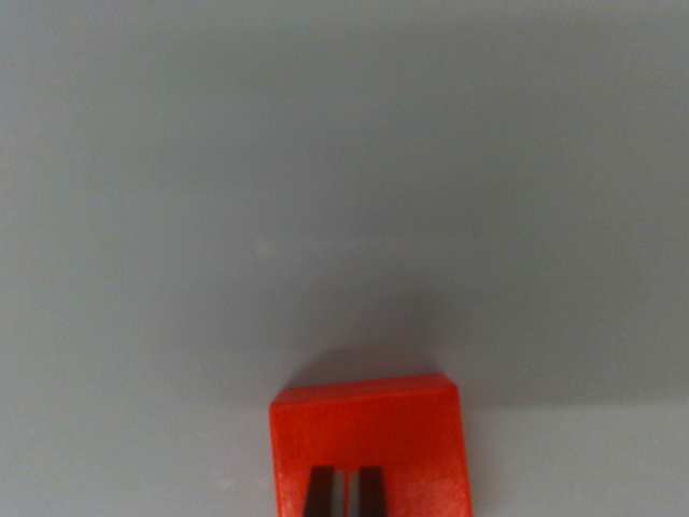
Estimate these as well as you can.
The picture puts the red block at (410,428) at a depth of 0.150m.
